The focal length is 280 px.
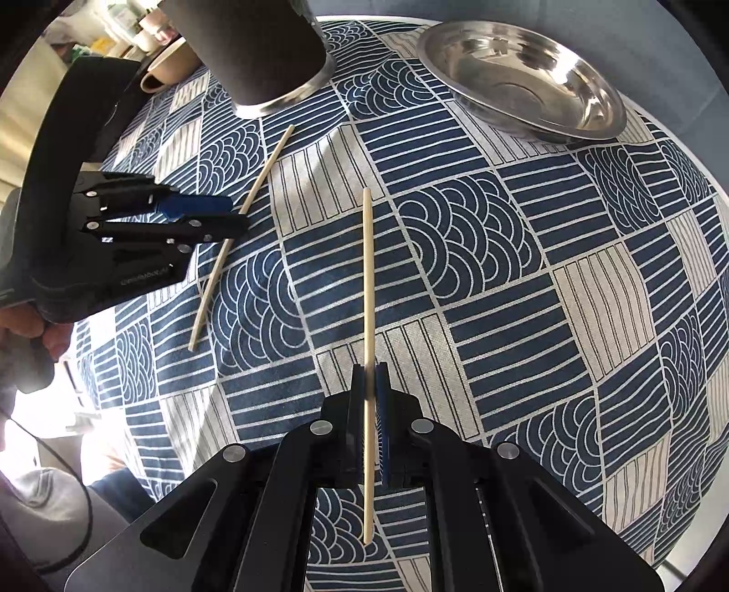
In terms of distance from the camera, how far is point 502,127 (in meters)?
0.150

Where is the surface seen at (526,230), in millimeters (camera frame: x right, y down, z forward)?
(97, -43, 143)

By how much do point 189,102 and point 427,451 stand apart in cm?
44.9

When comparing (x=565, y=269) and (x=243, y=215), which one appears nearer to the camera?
(x=565, y=269)

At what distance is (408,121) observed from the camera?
0.174 meters

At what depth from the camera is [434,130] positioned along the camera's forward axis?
0.168 m

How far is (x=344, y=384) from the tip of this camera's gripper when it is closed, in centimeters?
2.6

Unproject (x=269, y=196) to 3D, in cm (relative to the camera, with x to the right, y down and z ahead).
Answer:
(-6.8, -7.6, 18.3)

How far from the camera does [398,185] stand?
0.165 m

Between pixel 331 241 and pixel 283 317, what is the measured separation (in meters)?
0.054

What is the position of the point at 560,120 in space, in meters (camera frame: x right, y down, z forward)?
(0.155, -0.145, 0.146)

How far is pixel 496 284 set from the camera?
14.3 centimetres

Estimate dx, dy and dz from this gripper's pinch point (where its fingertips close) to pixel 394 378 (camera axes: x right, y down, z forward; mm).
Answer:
(15, 4, 17)

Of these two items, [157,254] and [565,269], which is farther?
[565,269]

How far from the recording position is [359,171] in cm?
17.3

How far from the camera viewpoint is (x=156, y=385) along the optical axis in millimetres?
180

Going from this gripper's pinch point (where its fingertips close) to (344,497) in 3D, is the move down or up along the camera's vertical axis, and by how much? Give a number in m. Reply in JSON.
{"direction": "down", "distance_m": 0.079}

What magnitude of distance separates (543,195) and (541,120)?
0.051 meters

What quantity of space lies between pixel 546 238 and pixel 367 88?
0.179m

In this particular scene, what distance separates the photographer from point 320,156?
0.580 feet

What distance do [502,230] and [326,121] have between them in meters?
0.157

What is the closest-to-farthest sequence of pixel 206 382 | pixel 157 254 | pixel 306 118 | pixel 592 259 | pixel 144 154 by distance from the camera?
pixel 157 254
pixel 592 259
pixel 206 382
pixel 306 118
pixel 144 154

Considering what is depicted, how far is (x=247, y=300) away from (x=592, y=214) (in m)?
0.239

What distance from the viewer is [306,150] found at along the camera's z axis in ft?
0.609

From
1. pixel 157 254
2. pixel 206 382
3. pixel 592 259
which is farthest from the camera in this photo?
pixel 206 382

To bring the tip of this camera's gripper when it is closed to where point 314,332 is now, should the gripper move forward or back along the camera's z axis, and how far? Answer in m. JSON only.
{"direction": "forward", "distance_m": 0.030}
